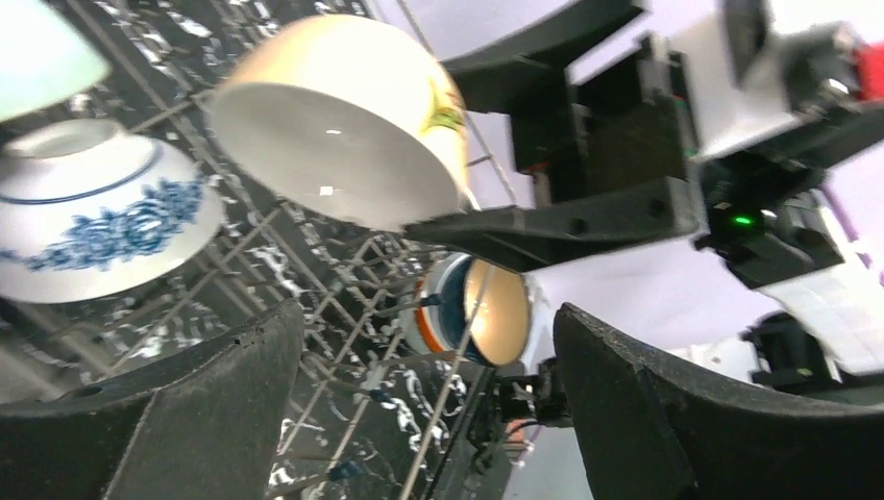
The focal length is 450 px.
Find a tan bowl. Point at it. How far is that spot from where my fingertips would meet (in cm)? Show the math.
Where the fingertips would meet: at (426, 308), depth ~ 14.9 cm
Tan bowl: at (366, 104), depth ~ 15.2 cm
Forward = object depth - fingertip depth = 15.2 - 14.9 = 0.3 cm
Right of the fingertips ~ -2.0 cm
Down from the fingertips ~ -6.8 cm
Straight-line distance = sqrt(forward**2 + right**2 + down**2) = sqrt(0.3**2 + (-2.0)**2 + (-6.8)**2) = 7.1 cm
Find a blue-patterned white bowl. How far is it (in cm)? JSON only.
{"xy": [112, 210], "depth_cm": 20.5}
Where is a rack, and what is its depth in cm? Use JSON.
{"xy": [280, 254], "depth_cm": 43.2}
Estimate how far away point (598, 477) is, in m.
0.107
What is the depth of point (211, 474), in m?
0.087
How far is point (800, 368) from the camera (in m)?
0.427
